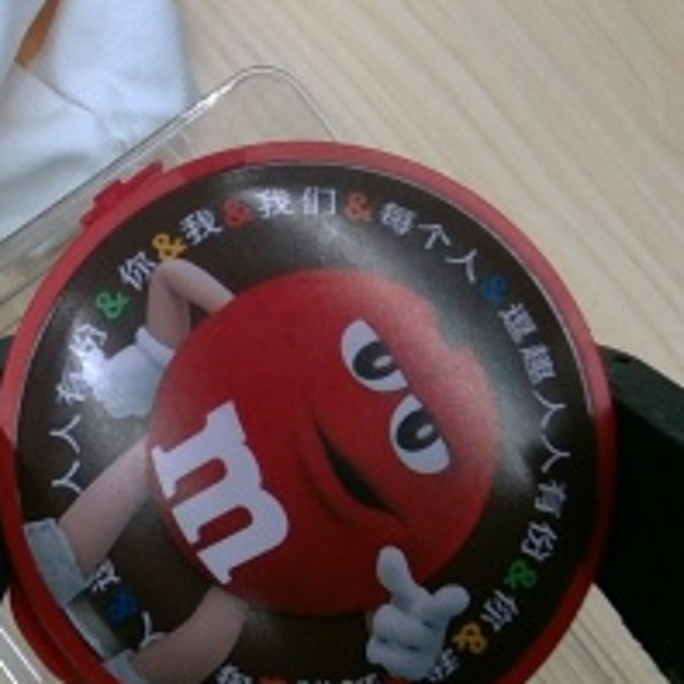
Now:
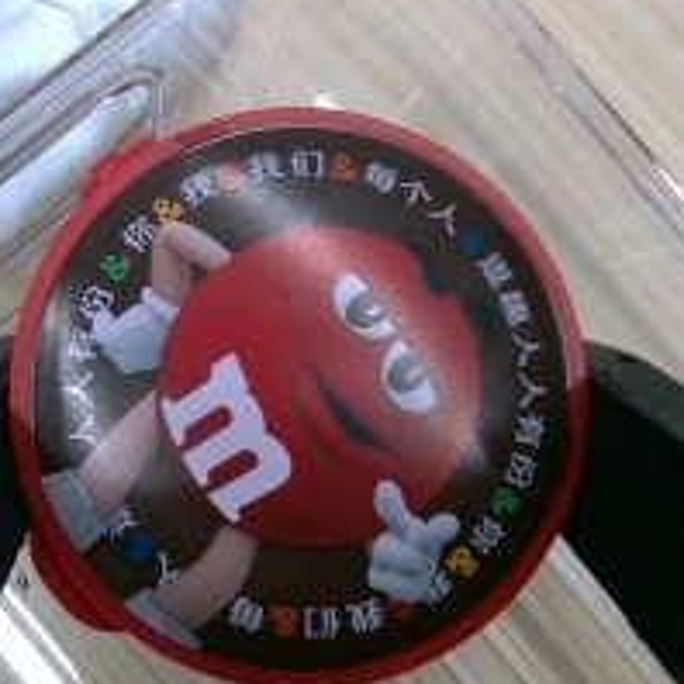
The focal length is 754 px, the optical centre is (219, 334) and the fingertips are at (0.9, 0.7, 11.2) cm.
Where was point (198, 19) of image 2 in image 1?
[191, 134]
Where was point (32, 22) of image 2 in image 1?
[68, 117]
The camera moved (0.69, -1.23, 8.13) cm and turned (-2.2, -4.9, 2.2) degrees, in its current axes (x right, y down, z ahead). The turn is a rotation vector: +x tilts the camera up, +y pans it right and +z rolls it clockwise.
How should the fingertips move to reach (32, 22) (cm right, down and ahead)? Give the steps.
Same point in image 1: (68, 117)
Lens distortion: small
With the camera's turn undone = (68, 117) rotated by (2.2, 4.9, -2.2) degrees = (124, 93)
Parallax in x = 124 − 32 = 92 px
Pixels from centre = 124 − 219 = -95 px
Depth = (focal length × move right − pixels from centre × move ahead) / parallax = (754 × 0.69 − (-95) × 8.13) / 92 = (520.26 − (-772.35)) / 92 = 1292.61 / 92 = 14.1 cm
Right of the camera = (x − centre x) × depth / focal length = (32 − 219) × 14.1 / 754 = -3.5 cm
Down from the camera = (y − centre y) × depth / focal length = (22 − 334) × 14.1 / 754 = -5.8 cm
Offset = (right, down, depth) − fingertips = (-3.5, -5.8, 14.1) − (0.9, 0.7, 11.2) = (-4.4, -6.5, 2.9) cm
Between the fingers? no
